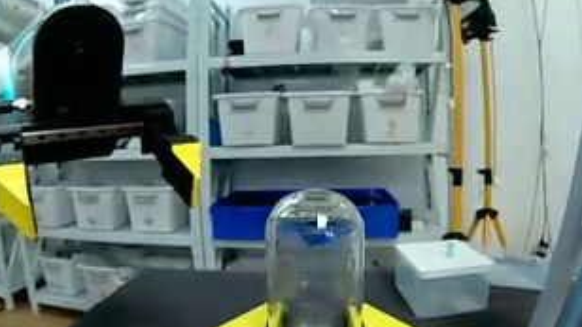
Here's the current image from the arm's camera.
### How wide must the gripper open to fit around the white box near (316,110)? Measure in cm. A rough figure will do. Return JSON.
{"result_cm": 25}

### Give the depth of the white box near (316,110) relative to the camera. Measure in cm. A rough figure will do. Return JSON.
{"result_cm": 169}

